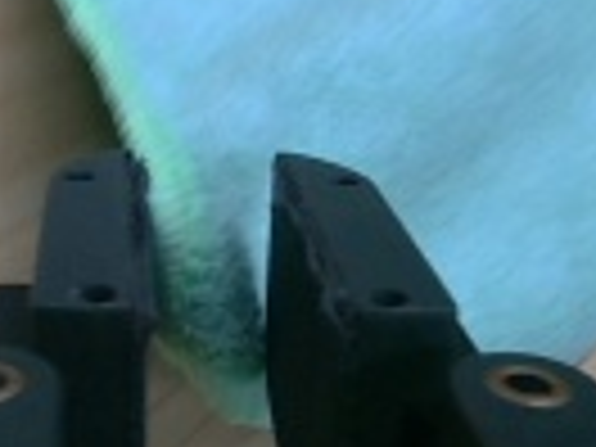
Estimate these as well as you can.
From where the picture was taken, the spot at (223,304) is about 4.6 in away.
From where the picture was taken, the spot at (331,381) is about 3.3 in away.
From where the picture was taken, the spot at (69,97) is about 6.4 in away.
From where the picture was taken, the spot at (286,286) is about 4.0 in away.
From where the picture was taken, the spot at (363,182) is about 4.3 in away.
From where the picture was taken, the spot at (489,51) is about 7.1 in away.
